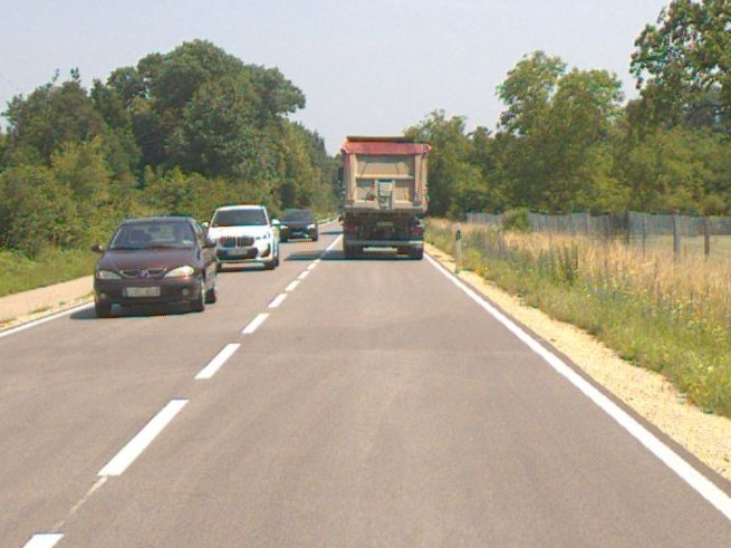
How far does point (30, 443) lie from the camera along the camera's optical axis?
12273mm

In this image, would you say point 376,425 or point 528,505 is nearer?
point 528,505

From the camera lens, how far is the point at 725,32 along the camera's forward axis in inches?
1712

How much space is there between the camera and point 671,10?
45376 mm

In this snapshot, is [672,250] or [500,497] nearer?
[500,497]

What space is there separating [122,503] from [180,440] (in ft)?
8.58

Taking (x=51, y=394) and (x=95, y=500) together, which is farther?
(x=51, y=394)

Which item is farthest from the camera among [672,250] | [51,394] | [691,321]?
[672,250]

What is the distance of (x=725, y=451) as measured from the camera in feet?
39.0

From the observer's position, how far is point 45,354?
2014 centimetres

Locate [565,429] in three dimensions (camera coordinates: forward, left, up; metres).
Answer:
(12.77, -1.41, -1.04)

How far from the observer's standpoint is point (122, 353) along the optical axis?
1986cm

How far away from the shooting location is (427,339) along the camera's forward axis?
2116 cm

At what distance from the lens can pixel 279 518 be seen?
914cm

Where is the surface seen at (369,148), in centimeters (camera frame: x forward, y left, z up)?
(5377, -14, 356)

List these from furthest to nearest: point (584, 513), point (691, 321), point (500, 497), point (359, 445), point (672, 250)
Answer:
point (672, 250) > point (691, 321) > point (359, 445) > point (500, 497) > point (584, 513)

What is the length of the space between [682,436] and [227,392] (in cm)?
429

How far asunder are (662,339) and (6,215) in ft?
109

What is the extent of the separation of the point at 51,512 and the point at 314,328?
14098mm

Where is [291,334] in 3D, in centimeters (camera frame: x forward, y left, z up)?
(2217, 90, -70)

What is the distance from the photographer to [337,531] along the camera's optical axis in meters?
8.80

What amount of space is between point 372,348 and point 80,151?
143ft

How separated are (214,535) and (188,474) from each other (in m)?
1.98
